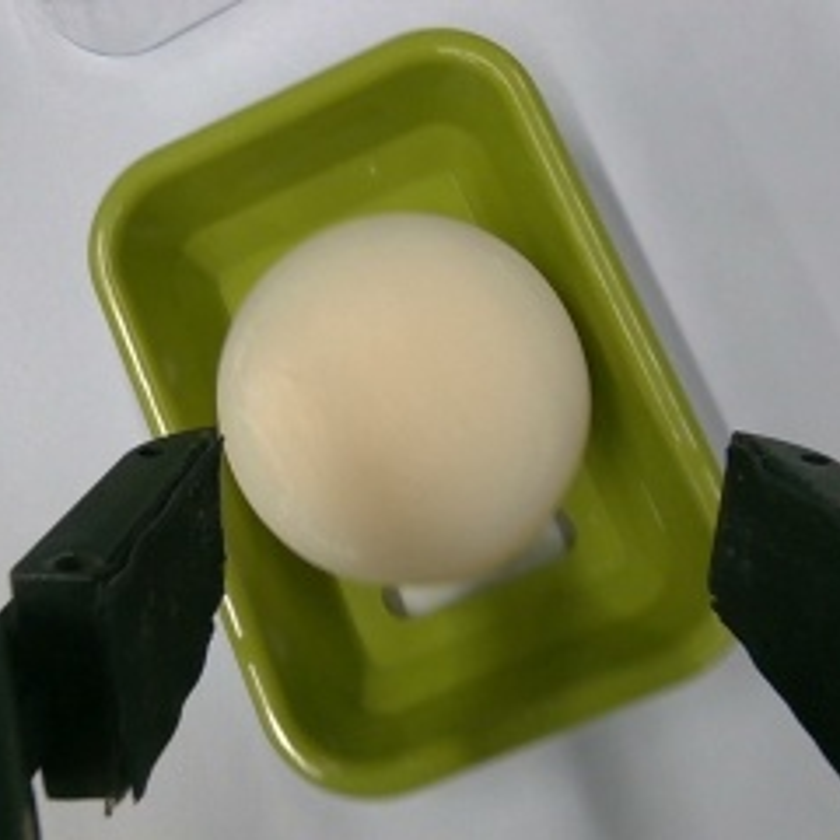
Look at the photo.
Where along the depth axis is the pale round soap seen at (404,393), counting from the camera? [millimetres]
About 128 millimetres.

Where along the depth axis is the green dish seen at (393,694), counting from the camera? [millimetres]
About 153 millimetres.

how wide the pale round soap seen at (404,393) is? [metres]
About 0.065 metres.

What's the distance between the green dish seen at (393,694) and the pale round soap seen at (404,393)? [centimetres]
About 6.5 centimetres.

